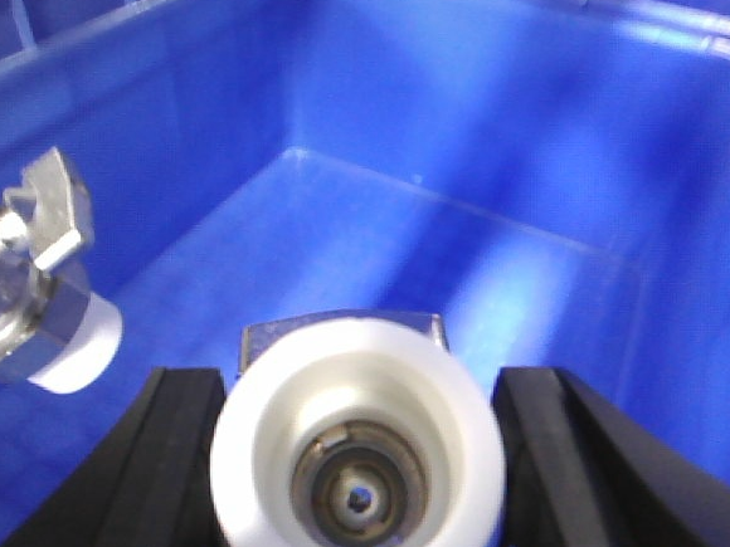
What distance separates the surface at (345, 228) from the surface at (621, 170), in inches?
~7.2 inches

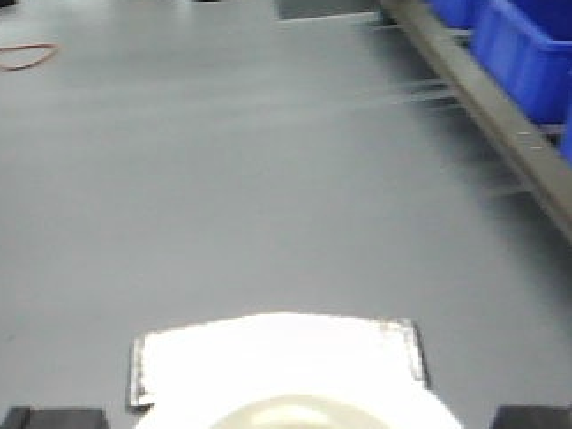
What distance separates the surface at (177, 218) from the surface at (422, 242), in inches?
~23.2 inches

